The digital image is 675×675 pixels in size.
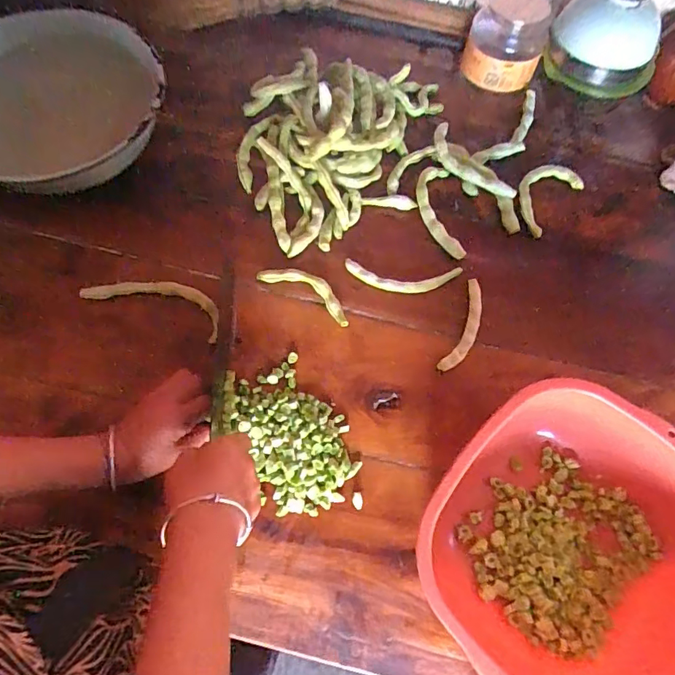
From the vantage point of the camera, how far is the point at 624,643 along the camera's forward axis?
0.48 m

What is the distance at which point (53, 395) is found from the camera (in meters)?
0.55

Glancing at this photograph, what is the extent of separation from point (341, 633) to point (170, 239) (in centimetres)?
49.3

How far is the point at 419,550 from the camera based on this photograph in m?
0.42

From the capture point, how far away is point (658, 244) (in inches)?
24.30

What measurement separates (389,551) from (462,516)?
0.09m

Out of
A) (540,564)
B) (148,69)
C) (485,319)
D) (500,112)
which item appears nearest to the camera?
(540,564)

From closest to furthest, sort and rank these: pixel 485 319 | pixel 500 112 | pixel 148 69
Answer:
pixel 485 319 → pixel 148 69 → pixel 500 112

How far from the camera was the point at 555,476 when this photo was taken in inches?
20.69

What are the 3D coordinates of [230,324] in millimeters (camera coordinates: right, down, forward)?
(-126, -15, 574)

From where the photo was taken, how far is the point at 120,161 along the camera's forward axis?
1.892 feet

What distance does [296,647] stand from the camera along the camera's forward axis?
0.48 m

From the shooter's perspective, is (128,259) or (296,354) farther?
(128,259)

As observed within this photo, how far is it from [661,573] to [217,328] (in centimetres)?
54.4

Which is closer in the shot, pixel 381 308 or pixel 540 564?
pixel 540 564

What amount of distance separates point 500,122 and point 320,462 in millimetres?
582

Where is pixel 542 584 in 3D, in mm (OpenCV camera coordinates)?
(203, 245, 481)

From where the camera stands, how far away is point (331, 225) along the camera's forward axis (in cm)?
61.0

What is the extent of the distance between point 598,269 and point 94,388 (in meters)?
0.62

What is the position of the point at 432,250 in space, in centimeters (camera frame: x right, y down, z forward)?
(11.8, -10.7, 60.5)

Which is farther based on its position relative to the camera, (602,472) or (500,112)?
(500,112)

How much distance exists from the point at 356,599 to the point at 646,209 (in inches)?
23.61

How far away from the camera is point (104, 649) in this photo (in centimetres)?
31.9
